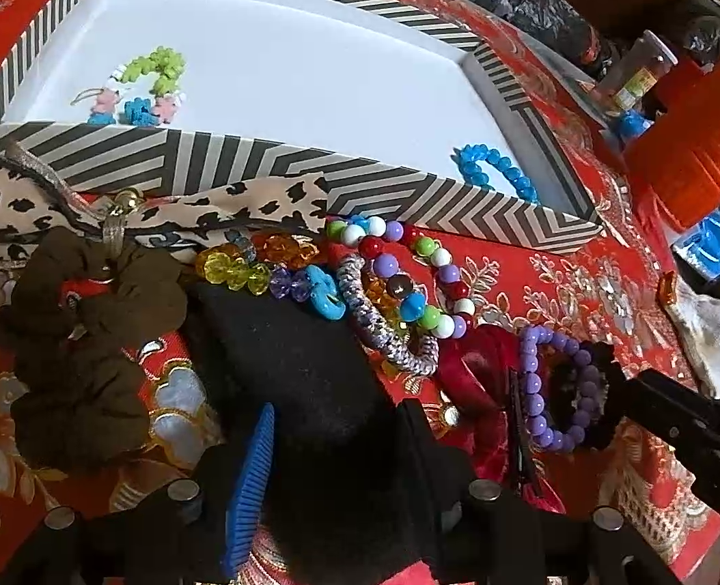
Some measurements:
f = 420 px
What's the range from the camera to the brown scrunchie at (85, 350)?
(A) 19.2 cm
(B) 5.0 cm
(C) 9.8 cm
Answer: C
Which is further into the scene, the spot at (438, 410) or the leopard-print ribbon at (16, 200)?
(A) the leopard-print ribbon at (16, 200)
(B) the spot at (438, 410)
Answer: B
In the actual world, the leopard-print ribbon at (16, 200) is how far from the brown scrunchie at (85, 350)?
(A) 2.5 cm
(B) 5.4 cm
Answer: B
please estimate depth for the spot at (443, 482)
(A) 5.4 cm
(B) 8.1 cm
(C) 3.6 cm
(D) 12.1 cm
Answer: B
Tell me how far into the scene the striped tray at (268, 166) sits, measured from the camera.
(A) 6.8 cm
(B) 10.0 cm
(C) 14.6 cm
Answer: C
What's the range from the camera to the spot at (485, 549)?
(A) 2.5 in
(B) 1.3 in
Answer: A
